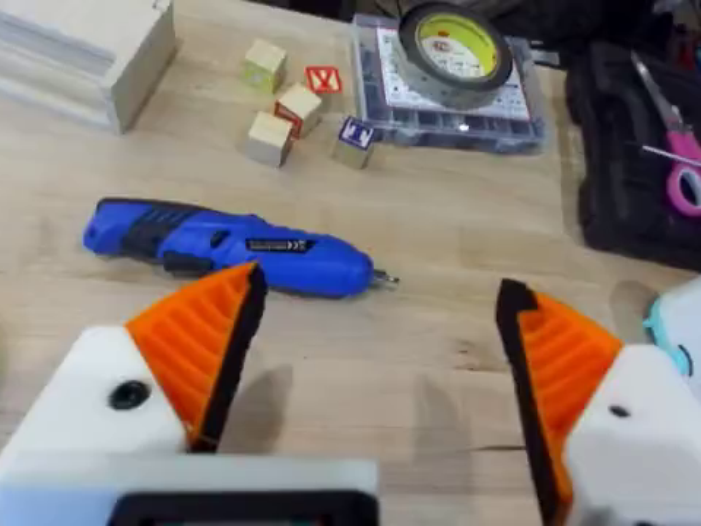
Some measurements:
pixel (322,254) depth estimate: 15.3 inches
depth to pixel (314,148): 18.9 inches
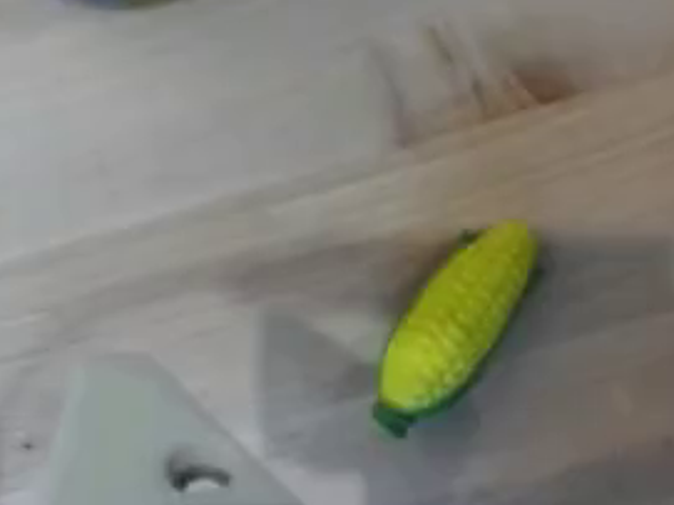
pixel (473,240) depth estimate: 13.5 inches
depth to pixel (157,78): 14.7 inches
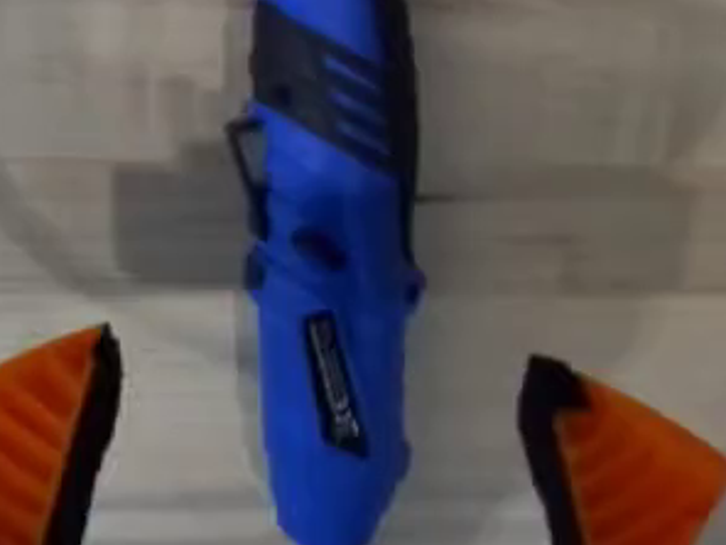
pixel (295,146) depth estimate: 9.9 inches
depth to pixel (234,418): 12.5 inches
